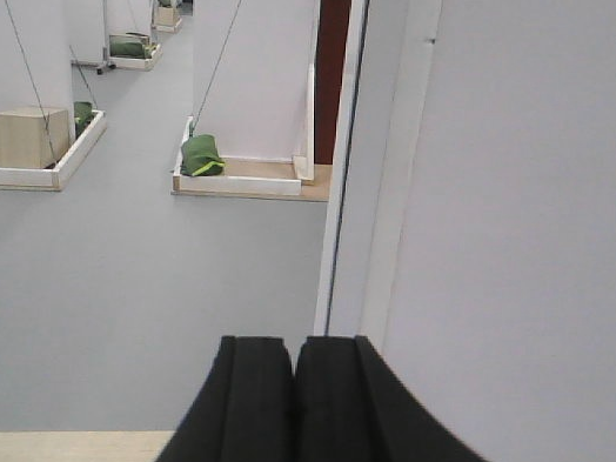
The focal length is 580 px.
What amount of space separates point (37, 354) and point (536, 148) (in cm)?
149.6

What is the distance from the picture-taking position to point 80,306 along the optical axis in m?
1.846

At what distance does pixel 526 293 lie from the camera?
1.983ft

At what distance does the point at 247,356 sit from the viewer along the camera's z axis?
10.2cm

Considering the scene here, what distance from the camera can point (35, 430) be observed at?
1.364m

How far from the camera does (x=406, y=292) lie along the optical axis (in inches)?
23.02

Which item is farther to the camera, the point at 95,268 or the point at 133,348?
the point at 95,268

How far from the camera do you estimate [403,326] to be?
0.602 metres

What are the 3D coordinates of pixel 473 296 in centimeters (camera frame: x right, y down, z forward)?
(16.6, 6.6, 59.8)

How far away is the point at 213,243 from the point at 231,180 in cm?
56.1

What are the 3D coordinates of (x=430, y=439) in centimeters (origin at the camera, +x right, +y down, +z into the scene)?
(1.7, 2.9, 8.2)

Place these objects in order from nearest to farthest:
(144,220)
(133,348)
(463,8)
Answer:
(463,8) < (133,348) < (144,220)

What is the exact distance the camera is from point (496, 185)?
54.6 cm

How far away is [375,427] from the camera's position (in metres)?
0.085

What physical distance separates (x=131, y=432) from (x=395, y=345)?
98.0 centimetres

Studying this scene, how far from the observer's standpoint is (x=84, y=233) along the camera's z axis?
2.300m

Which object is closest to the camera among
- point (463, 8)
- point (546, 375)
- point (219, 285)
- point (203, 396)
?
point (203, 396)

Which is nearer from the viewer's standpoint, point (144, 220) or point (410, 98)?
point (410, 98)

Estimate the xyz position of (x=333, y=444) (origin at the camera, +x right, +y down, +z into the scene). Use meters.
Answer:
(0.004, 0.030, 0.084)

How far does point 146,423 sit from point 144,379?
0.554 feet

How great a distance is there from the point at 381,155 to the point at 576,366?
34.2cm

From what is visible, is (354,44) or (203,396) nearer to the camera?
(203,396)
